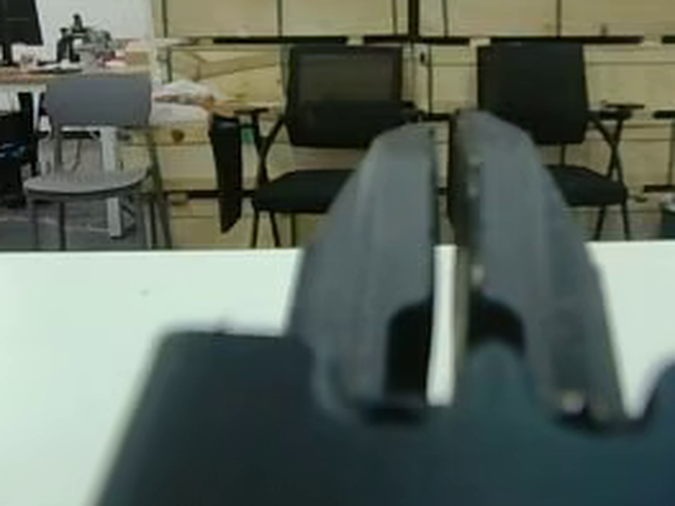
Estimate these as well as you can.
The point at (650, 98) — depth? 291.5cm.
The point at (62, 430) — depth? 42.9cm.
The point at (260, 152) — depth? 294.9cm.
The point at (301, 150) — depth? 300.1cm.
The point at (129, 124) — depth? 285.2cm.
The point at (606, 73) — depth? 292.8cm.
